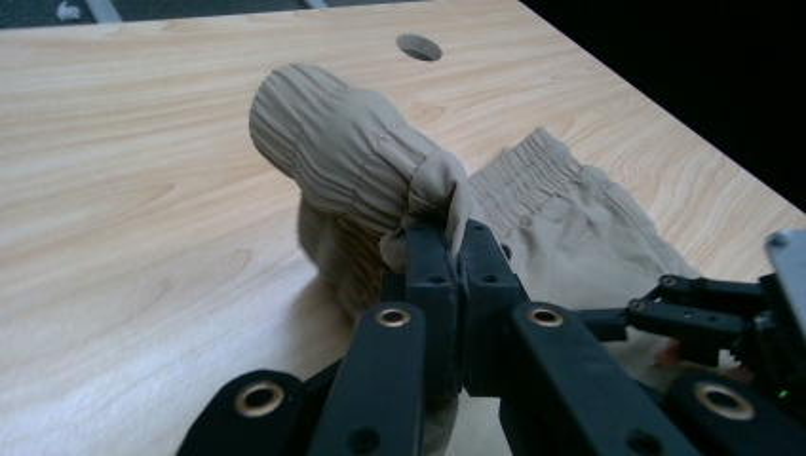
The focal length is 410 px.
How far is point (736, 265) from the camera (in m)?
0.349
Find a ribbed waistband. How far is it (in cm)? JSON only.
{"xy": [535, 168], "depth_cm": 33.8}
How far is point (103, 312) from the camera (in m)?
0.193
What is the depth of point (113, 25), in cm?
32.1
